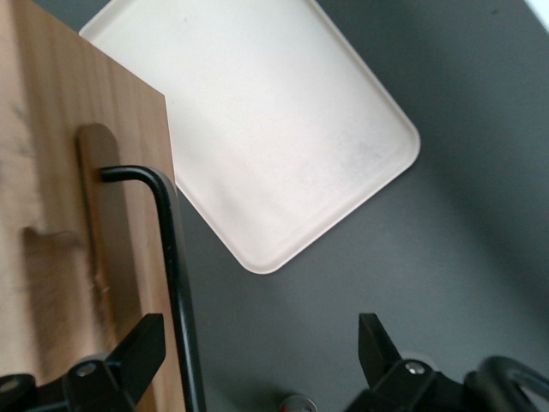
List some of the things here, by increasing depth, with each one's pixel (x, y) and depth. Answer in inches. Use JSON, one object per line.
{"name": "wooden box with handle", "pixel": [73, 284], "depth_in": 5.2}
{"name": "white plastic tray", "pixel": [280, 130], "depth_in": 16.2}

